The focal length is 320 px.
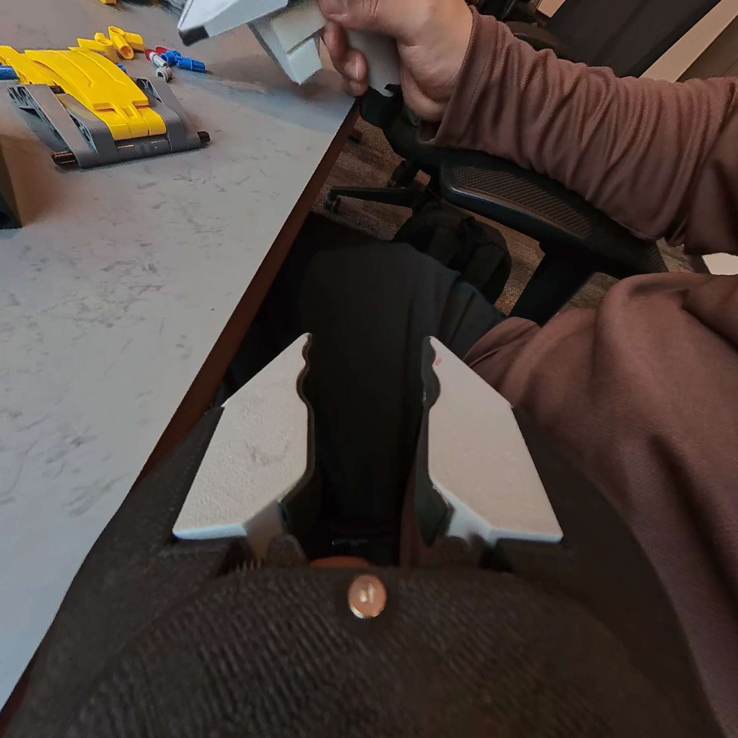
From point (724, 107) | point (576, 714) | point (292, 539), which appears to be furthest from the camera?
point (724, 107)

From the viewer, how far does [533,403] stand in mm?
177

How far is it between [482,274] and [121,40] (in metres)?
0.68

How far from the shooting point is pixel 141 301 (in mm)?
120

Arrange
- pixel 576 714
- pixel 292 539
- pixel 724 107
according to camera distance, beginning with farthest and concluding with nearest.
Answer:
pixel 724 107, pixel 292 539, pixel 576 714

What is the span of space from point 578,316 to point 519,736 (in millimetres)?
230

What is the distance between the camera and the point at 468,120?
0.806 feet

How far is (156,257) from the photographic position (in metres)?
0.13

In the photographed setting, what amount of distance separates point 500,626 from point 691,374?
156 mm

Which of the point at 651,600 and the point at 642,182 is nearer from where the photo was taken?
the point at 651,600

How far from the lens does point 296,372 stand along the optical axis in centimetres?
10.6

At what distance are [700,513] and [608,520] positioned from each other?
0.08 metres

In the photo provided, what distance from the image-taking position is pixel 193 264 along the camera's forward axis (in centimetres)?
13.5

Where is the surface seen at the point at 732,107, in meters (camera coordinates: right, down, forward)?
(0.263, -0.190, 0.234)

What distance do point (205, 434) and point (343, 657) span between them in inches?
2.35

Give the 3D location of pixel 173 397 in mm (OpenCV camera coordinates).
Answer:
(-65, 9, 108)

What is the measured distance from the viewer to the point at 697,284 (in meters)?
0.19

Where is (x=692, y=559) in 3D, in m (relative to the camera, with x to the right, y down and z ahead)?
(0.108, 0.063, 0.108)

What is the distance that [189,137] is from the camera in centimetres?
16.3

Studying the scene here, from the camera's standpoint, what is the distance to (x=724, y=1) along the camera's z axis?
3.46m

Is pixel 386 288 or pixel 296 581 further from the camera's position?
pixel 386 288

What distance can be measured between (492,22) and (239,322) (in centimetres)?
26.3
